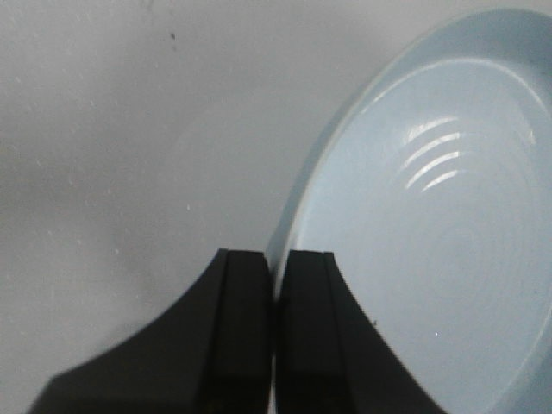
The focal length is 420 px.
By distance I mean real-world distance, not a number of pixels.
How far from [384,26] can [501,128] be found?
90mm

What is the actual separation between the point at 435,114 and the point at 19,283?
0.16m

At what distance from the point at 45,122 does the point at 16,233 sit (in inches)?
1.62

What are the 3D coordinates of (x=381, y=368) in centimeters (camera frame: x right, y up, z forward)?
(1.8, -3.1, 7.3)

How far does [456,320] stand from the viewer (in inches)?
6.71

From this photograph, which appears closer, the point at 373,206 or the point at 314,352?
the point at 314,352

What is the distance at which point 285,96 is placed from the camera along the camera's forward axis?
19.7 cm

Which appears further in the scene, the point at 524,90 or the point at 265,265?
the point at 524,90

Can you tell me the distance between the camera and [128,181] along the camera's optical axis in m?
0.17

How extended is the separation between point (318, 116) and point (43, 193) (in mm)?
122

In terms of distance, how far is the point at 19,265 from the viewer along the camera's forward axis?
6.09 inches

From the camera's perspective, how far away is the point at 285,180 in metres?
0.20

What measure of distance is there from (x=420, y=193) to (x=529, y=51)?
0.07 meters

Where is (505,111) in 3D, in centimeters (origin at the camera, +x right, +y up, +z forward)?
(8.8, 2.9, 16.4)

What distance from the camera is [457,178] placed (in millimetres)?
159

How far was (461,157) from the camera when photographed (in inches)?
6.24

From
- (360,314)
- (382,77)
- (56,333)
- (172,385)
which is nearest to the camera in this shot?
(172,385)

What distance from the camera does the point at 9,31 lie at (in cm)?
15.1

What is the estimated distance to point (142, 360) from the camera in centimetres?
6.9

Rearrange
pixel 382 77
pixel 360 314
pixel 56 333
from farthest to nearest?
pixel 56 333 > pixel 382 77 > pixel 360 314

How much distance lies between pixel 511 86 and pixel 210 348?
151mm

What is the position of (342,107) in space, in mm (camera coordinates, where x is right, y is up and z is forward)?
(33, 40, 209)

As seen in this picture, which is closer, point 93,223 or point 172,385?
point 172,385
